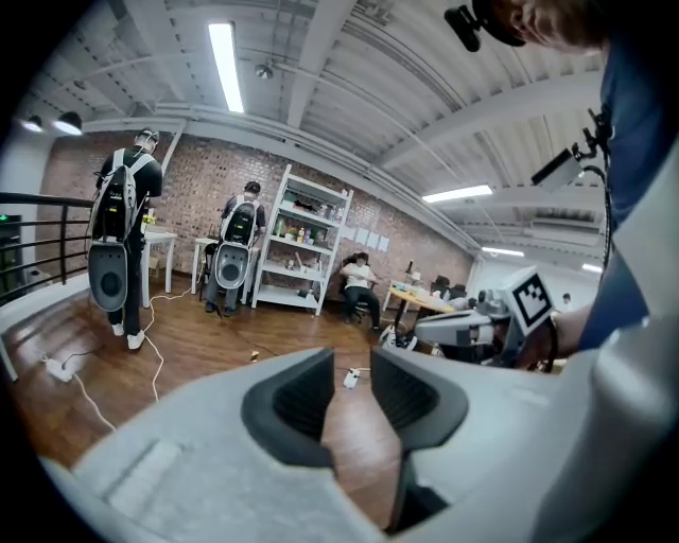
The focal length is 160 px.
### Do you think the surface at (x=427, y=249) or the surface at (x=395, y=177) is closer to the camera?
(a) the surface at (x=427, y=249)
(b) the surface at (x=395, y=177)
(b)

### I'm wondering how far the surface at (x=395, y=177) is from the surface at (x=317, y=167).
(a) 1.53 m
(b) 0.80 m
(c) 2.94 m
(a)

### depth of the surface at (x=410, y=243)
(a) 2.14 m
(b) 0.82 m
(c) 3.45 m
(d) 1.33 m
(c)

### At what distance from the camera does the surface at (x=296, y=300) appear?
(a) 2.20 m
(b) 1.16 m
(a)

### From where the camera stands, is the surface at (x=317, y=167) or the surface at (x=395, y=281) closer?
(a) the surface at (x=395, y=281)
(b) the surface at (x=317, y=167)
(b)

### Can you tell how far the surface at (x=373, y=134) is from the camera?
(a) 3.23 m
(b) 1.88 m
(b)

